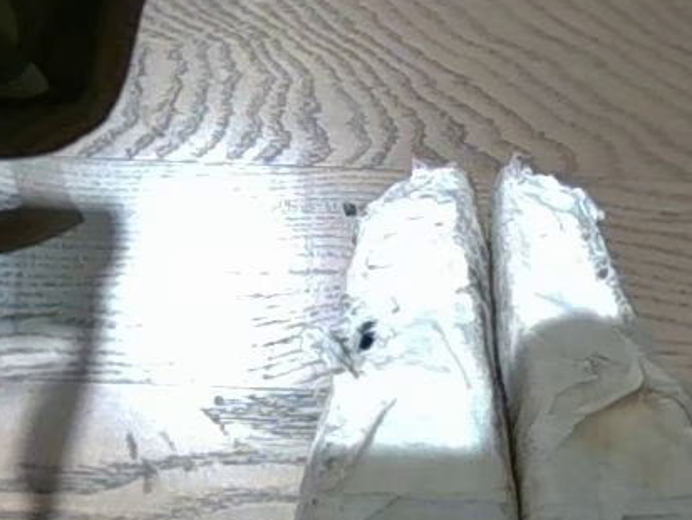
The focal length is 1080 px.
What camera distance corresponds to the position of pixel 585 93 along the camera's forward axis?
65.2 cm

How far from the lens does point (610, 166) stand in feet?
2.12

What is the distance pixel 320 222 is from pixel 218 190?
0.211 feet

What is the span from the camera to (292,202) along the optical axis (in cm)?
65.1

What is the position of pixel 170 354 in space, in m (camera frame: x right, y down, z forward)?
(-0.102, 0.055, 0.642)

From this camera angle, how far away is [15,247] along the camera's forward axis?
0.66 meters

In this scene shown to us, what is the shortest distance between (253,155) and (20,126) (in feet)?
0.47

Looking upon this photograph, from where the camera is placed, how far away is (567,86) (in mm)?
653

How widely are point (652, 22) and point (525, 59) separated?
8.2cm

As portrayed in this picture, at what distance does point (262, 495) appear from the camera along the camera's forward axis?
2.060 ft

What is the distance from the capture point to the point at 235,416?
0.64 m

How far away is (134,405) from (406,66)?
0.846 ft

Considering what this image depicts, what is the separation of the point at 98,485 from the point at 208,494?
0.06 meters

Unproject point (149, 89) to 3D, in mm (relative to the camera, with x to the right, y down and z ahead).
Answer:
(-118, -103, 664)

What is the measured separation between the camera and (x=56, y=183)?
0.66 meters

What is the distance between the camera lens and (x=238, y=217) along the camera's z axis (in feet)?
2.14

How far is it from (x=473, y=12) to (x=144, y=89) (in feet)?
0.67

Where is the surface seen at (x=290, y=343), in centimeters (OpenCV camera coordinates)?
(-3.2, 4.8, 63.9)
